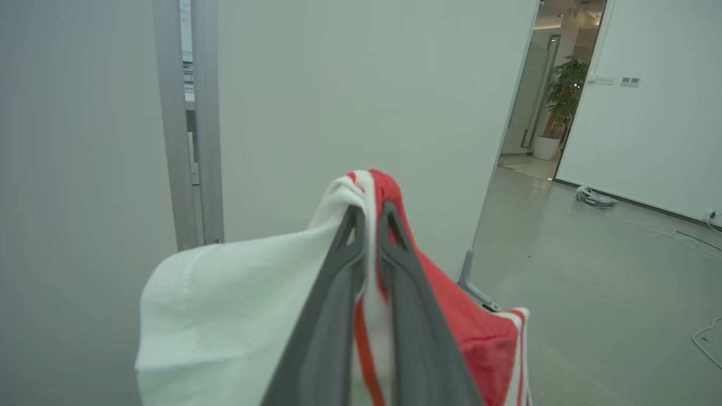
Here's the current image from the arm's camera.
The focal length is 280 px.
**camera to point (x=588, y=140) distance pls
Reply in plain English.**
The camera is separated from point (x=588, y=140) by 301.2 centimeters.

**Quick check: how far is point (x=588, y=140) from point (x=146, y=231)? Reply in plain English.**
The estimated distance from point (x=146, y=231) to point (x=588, y=140) is 392.3 centimeters.

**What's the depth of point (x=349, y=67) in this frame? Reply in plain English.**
Seen from the camera, point (x=349, y=67) lies at a depth of 50.4 centimeters.

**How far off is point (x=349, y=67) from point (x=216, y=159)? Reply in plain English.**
The direct distance between point (x=216, y=159) and point (x=349, y=67) works out to 29.2 centimeters.

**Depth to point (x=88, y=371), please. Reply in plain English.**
From where the picture was taken, point (x=88, y=371) is about 48.1 centimeters away.

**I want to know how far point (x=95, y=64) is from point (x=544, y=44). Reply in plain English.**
Straight-line distance, point (x=95, y=64) to point (x=544, y=44): 512.9 centimeters.

